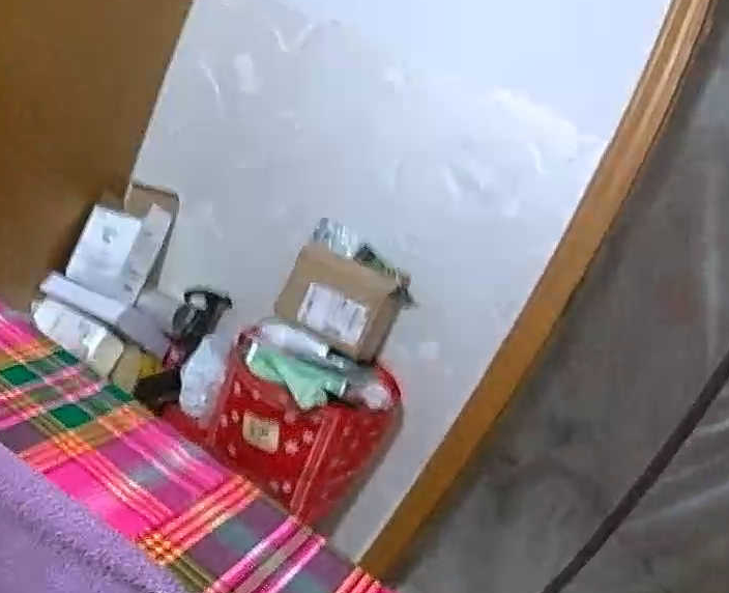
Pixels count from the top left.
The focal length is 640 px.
The camera depth at point 215,185 is 1.4 meters.
Of point 148,133 and point 456,241, the one in front from the camera's view is point 456,241.
The depth of point 195,101 is 1.4 meters.
The camera sees point 280,224 at a depth of 1.4 meters.
